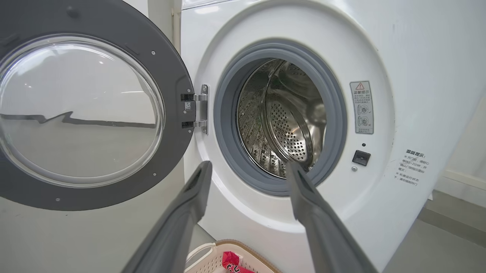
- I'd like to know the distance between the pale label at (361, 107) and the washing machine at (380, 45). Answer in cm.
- 8.9 cm
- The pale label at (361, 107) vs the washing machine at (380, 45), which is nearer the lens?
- the washing machine
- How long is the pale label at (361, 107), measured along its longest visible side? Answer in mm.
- 83 mm
